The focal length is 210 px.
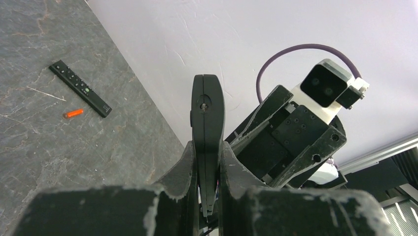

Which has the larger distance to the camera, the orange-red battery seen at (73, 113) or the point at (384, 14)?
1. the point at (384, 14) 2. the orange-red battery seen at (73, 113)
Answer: 1. the point at (384, 14)
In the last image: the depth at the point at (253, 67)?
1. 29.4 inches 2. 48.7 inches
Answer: 1. 29.4 inches
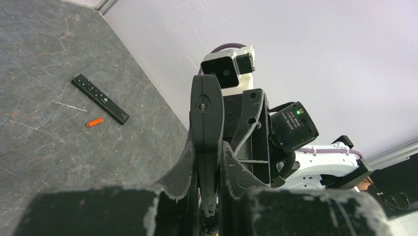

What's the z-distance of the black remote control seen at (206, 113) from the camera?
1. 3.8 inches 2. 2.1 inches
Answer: 1. 3.8 inches
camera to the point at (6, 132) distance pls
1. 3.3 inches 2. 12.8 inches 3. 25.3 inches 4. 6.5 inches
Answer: 2. 12.8 inches
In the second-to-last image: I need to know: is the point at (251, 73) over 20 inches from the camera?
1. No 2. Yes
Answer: 2. Yes
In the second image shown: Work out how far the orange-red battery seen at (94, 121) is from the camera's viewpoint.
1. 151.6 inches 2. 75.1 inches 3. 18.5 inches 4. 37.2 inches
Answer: 3. 18.5 inches
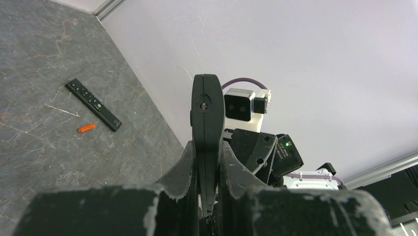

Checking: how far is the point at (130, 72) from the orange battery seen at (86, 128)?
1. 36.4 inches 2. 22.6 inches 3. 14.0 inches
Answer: 3. 14.0 inches
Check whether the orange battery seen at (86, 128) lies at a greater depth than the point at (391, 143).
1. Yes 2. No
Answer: 2. No
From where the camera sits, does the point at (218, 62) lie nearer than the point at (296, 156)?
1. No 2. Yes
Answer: 1. No
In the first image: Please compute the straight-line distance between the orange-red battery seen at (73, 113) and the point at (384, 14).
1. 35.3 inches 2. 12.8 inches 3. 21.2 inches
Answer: 1. 35.3 inches
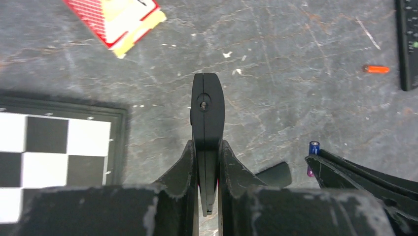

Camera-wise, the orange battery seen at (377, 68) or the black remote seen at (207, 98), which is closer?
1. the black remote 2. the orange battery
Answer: 1. the black remote
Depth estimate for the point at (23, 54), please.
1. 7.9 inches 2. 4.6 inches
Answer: 1. 7.9 inches
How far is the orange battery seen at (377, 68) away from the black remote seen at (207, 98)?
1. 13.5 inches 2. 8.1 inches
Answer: 1. 13.5 inches
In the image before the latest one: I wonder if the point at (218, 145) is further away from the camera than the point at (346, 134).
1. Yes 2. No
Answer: 2. No
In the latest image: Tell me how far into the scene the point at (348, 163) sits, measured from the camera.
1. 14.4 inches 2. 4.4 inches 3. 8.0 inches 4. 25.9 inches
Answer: 3. 8.0 inches
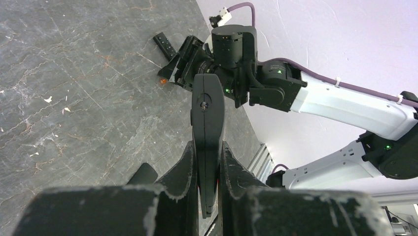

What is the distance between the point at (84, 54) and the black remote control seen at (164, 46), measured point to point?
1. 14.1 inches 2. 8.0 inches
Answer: 2. 8.0 inches
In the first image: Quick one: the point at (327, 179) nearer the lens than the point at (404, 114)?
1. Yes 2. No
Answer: 1. Yes
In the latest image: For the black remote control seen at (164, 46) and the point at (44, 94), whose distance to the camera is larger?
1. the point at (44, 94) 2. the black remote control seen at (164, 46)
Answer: 2. the black remote control seen at (164, 46)
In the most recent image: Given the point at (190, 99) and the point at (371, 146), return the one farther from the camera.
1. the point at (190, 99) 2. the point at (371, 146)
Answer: 1. the point at (190, 99)
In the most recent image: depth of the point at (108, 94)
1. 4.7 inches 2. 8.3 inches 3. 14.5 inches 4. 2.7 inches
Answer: 3. 14.5 inches
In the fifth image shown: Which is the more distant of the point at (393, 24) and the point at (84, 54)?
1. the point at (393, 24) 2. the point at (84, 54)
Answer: 1. the point at (393, 24)
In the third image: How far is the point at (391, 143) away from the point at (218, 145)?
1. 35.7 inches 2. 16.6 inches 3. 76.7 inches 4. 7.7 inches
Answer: 1. 35.7 inches
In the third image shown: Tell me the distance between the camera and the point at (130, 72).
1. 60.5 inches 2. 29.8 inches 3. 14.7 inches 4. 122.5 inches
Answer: 2. 29.8 inches
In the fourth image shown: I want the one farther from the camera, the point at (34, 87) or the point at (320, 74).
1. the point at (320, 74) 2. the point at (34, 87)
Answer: 1. the point at (320, 74)
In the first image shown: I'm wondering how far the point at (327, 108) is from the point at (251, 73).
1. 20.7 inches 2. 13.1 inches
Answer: 1. 20.7 inches
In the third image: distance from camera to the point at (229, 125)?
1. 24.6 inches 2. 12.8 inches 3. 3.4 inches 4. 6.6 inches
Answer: 2. 12.8 inches
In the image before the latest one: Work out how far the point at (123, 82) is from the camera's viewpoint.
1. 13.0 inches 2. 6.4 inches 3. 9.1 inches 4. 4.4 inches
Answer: 3. 9.1 inches
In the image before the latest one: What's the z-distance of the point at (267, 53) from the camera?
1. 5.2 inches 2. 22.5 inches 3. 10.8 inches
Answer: 3. 10.8 inches
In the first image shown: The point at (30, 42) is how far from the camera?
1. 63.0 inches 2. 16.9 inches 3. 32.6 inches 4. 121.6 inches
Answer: 2. 16.9 inches
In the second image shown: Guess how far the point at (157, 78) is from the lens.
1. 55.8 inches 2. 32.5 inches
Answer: 2. 32.5 inches
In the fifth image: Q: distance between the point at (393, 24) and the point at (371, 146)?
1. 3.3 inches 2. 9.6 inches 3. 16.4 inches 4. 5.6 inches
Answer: 3. 16.4 inches
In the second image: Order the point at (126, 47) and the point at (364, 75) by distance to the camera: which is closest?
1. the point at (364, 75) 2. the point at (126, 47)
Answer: 1. the point at (364, 75)
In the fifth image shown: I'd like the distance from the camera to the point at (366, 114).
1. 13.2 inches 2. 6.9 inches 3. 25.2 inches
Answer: 1. 13.2 inches
